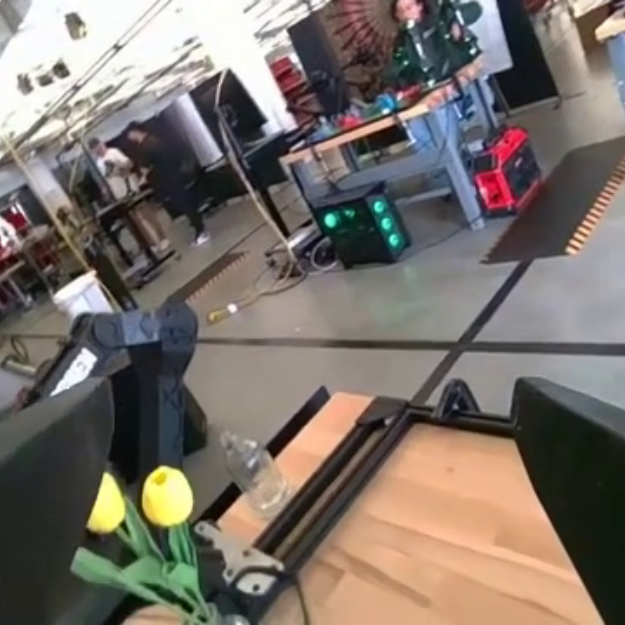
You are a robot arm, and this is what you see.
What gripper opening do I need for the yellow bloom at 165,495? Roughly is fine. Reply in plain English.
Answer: Side to side, the width of the yellow bloom at 165,495 is about 5 centimeters.
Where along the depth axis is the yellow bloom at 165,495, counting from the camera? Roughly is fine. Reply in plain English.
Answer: The yellow bloom at 165,495 has a depth from the camera of 56 centimeters.
